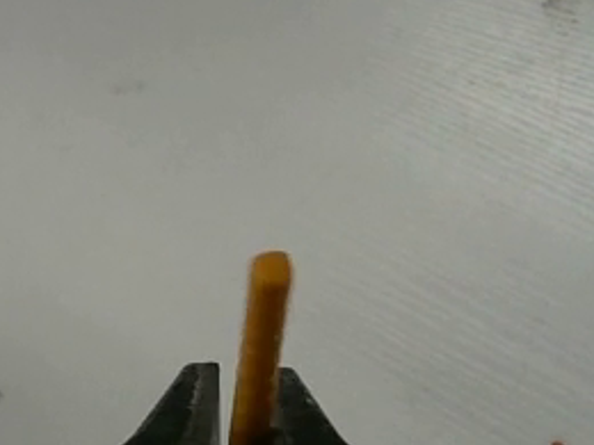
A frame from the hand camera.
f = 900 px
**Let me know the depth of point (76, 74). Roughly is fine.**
521 millimetres.

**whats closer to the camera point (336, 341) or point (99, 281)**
Point (336, 341).

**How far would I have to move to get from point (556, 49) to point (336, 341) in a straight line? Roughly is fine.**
157 millimetres.

